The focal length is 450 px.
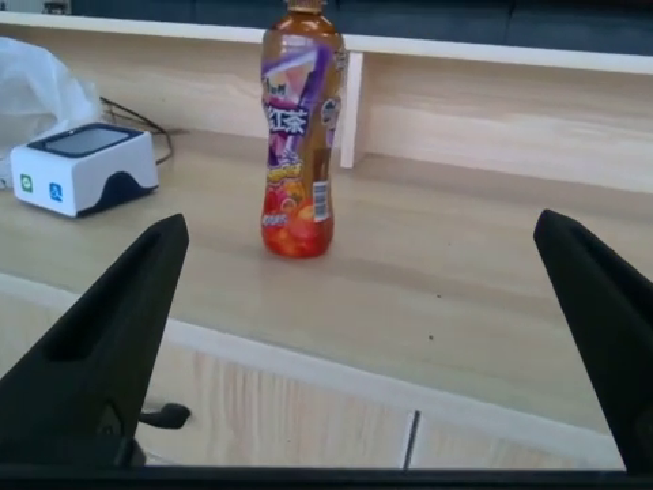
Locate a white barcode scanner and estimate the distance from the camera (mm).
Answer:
[83,166], 434 mm

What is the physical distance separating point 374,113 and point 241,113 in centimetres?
25.0

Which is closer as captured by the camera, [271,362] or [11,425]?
[11,425]

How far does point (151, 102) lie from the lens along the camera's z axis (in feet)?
2.73

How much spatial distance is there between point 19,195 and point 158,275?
1.549ft

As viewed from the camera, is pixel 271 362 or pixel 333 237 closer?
pixel 271 362

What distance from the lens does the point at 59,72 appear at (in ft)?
2.08

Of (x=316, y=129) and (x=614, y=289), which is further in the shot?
(x=316, y=129)

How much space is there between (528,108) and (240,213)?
1.365 feet

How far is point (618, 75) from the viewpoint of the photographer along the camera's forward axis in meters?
0.55

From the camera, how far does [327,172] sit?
37.2 cm

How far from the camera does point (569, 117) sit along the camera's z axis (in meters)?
0.59

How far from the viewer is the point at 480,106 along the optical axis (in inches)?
24.53

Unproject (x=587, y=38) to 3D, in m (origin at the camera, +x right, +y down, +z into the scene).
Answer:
(1.037, -0.821, 1.745)

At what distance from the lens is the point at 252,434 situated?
0.33 m

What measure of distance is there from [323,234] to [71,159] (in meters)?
0.26

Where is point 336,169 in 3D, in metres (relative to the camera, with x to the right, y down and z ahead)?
(0.015, -0.106, 0.630)

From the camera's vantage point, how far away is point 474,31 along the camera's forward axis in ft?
6.19

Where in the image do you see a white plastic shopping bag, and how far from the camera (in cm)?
(10, 75), 66.0 cm
